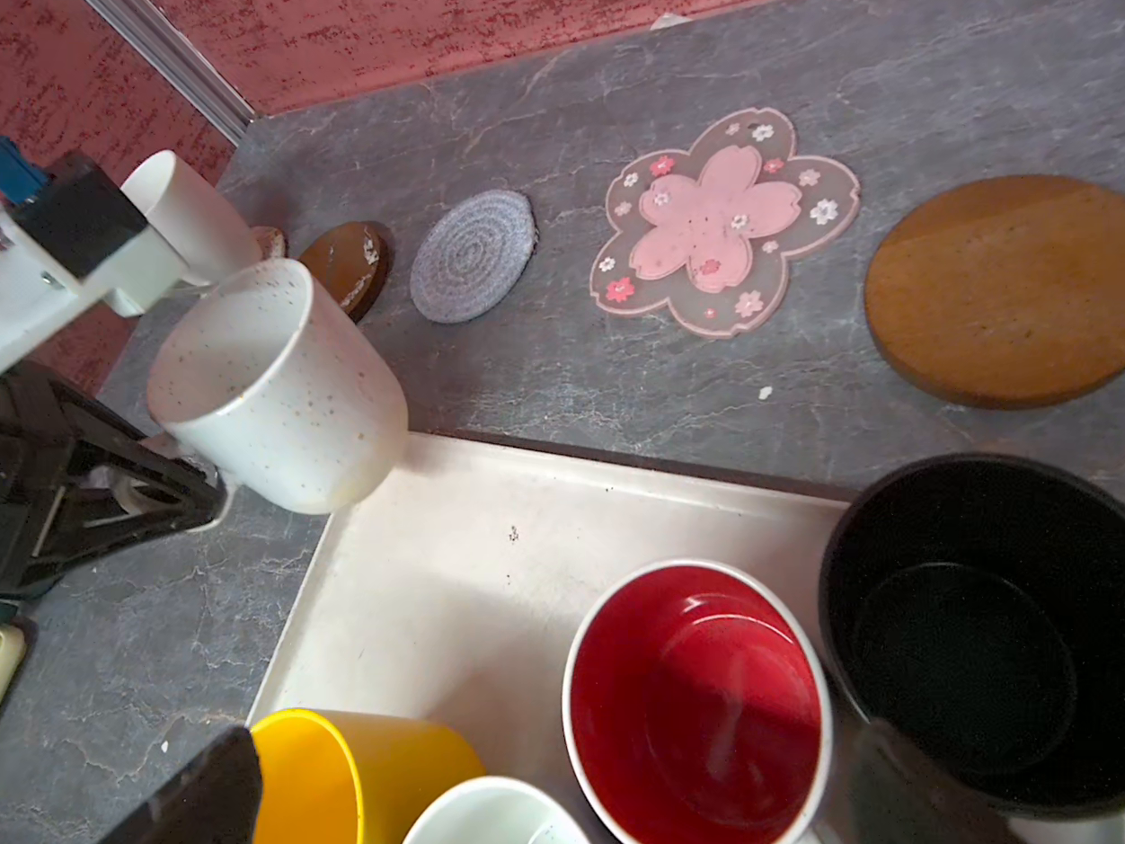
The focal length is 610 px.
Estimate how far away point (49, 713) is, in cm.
45.5
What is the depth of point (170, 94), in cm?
71.6
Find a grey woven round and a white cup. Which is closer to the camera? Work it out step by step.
Grey woven round: at (469, 262), depth ≈ 44.0 cm
White cup: at (278, 396), depth ≈ 26.0 cm
Compare the depths: 26.0 < 44.0
Closer: white cup
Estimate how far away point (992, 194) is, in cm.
28.5
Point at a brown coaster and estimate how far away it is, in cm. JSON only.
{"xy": [1026, 276], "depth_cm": 26.3}
